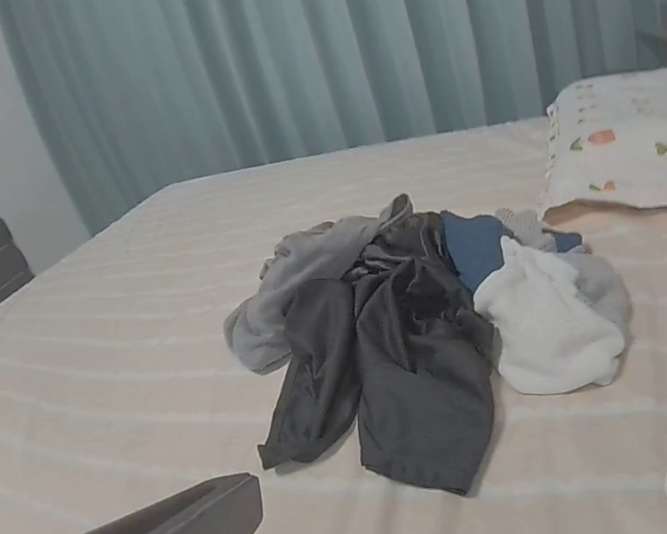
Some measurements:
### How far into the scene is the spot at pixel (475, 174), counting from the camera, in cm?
88.8

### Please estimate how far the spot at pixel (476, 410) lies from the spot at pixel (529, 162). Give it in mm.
656

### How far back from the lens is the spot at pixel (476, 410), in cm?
37.3

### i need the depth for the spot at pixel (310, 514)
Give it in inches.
14.5

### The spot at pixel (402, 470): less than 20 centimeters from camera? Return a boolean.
False

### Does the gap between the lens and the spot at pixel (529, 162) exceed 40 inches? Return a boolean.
False

